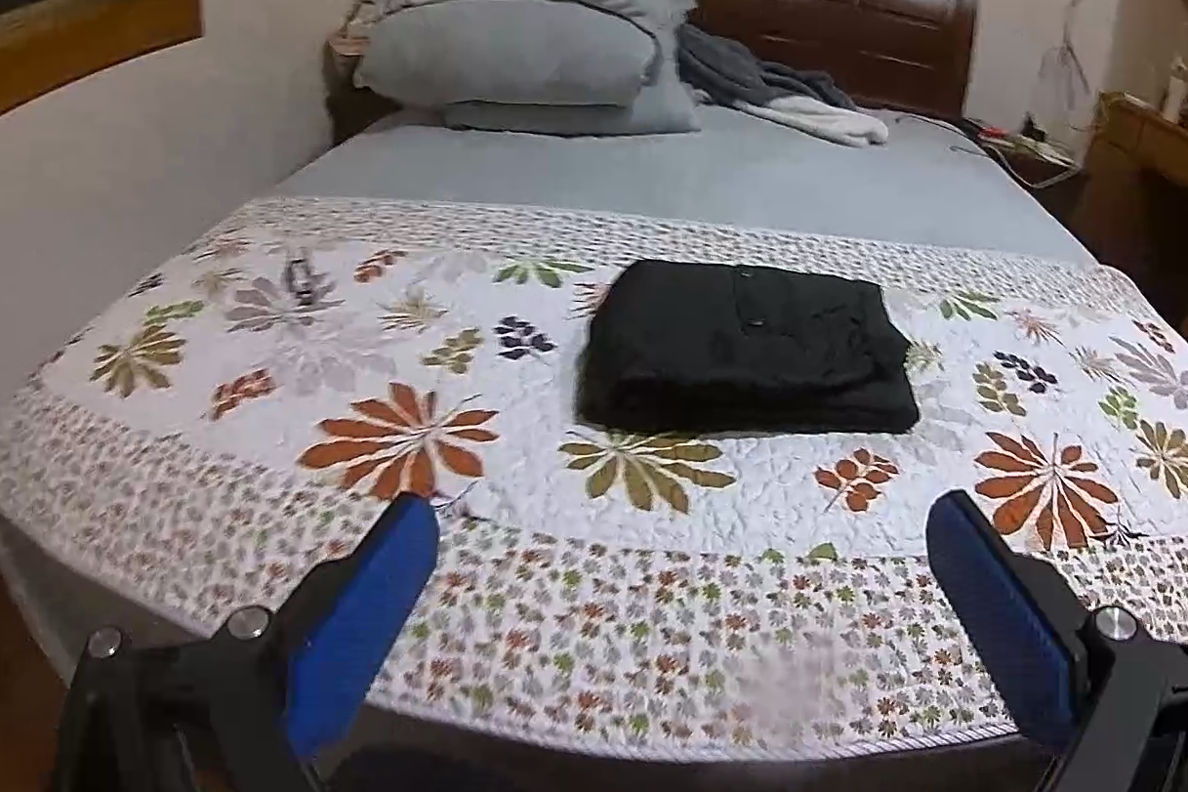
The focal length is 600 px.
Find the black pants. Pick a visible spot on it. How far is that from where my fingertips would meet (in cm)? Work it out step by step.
Where the fingertips would meet: at (681, 489), depth: about 13.1 cm
Black pants: at (748, 362), depth: about 55.9 cm
Forward = object depth - fingertip depth = 55.9 - 13.1 = 42.8 cm
Right of the fingertips: about 6.1 cm
Down from the fingertips: about -0.7 cm
Straight-line distance = sqrt(forward^2 + right^2 + down^2) = sqrt(42.8^2 + 6.1^2 + (-0.7)^2) = 43.2 cm
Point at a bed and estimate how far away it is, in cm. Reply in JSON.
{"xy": [582, 777], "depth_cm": 31.5}
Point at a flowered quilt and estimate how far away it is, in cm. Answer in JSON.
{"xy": [191, 475], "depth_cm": 38.3}
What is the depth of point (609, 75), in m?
1.243
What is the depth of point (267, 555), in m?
0.358
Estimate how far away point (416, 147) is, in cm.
119.3
